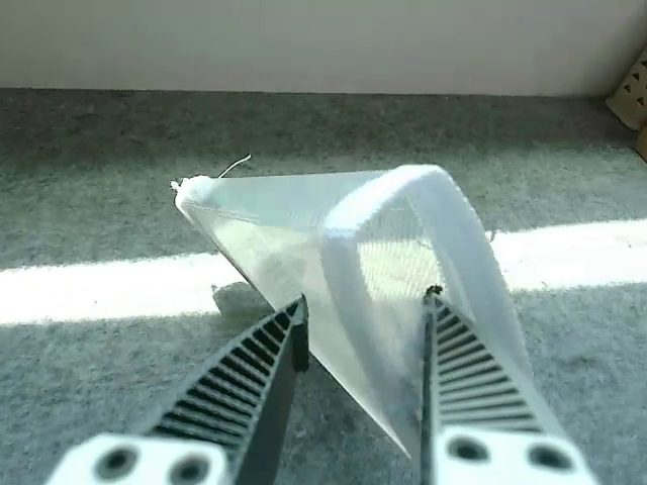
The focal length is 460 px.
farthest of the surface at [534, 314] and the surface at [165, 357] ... the surface at [534, 314]
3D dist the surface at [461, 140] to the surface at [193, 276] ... 341 millimetres
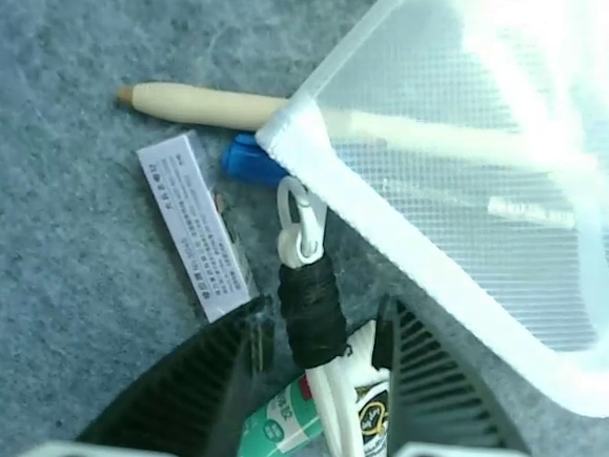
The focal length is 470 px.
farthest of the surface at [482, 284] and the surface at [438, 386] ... the surface at [482, 284]
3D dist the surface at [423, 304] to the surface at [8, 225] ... 140 millimetres
